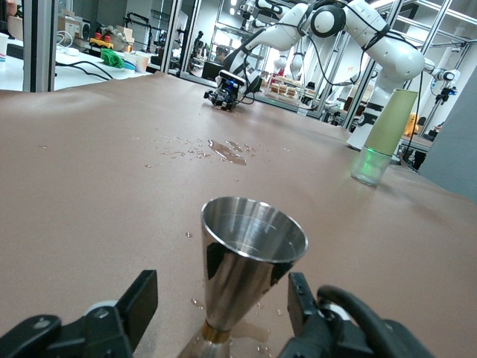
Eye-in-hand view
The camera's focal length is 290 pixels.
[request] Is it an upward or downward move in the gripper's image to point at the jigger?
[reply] up
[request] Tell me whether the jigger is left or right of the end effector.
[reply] right
